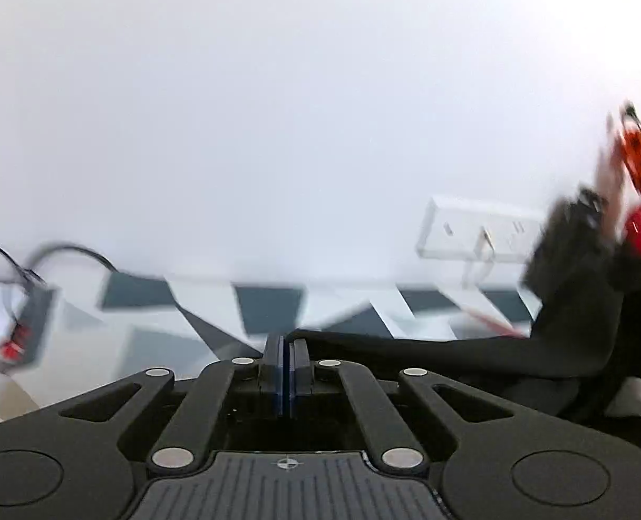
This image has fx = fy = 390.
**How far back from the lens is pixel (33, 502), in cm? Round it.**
approx. 4 centimetres

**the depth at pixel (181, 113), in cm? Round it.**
approx. 44 centimetres

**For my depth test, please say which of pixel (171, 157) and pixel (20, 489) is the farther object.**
pixel (171, 157)

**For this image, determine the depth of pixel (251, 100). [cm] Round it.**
approx. 46 centimetres

